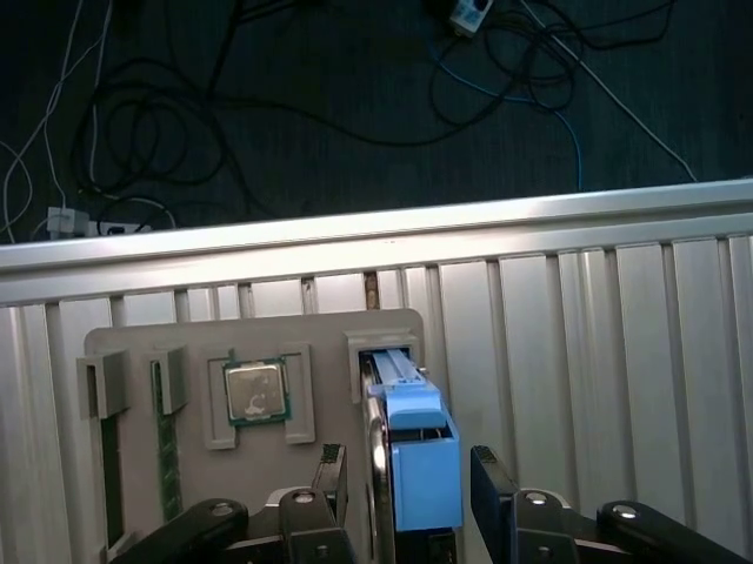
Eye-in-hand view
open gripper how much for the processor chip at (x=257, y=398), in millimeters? 34
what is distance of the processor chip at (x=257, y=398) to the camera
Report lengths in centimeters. 27.5
